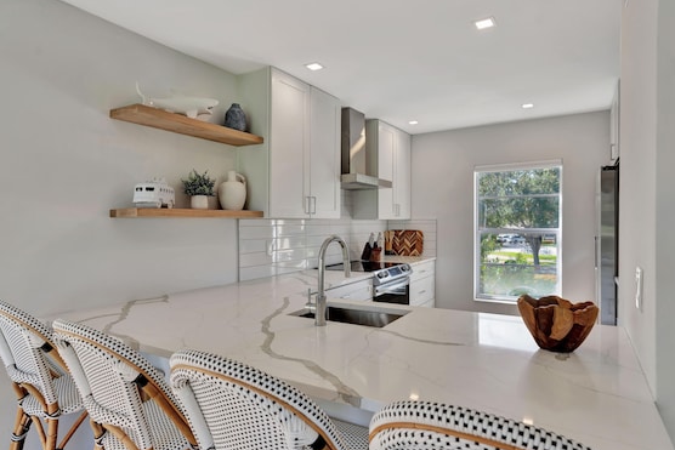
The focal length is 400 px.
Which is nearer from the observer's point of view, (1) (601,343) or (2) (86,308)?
(1) (601,343)

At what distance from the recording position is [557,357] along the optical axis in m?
1.18

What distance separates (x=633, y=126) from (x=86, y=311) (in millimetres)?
2338

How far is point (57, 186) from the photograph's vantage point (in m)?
1.92

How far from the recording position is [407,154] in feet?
15.3

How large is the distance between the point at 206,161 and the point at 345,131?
1399mm

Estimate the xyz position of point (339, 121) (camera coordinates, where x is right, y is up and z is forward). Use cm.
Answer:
(2, 87, 342)

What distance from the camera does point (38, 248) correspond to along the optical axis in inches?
72.7

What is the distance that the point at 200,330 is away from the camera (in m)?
1.57

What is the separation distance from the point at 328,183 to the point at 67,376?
2192mm

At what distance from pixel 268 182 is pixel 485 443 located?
7.81 ft

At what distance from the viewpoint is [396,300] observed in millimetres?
3631

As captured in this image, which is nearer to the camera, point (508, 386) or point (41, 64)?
point (508, 386)

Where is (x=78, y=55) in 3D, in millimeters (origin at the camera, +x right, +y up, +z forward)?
(-1253, 821, 2003)

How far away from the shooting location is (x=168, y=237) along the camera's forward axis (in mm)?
2389

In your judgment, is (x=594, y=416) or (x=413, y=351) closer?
(x=594, y=416)

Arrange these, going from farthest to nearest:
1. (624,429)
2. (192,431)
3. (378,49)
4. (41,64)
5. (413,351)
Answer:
(378,49), (41,64), (413,351), (192,431), (624,429)

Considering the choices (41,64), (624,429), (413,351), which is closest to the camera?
(624,429)

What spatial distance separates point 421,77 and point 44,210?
239 cm

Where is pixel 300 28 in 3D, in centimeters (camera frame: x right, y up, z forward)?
(-20, 105, 218)

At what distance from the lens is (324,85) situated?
3.07m

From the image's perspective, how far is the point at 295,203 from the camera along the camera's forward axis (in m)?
2.95

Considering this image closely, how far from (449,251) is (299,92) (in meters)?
2.51
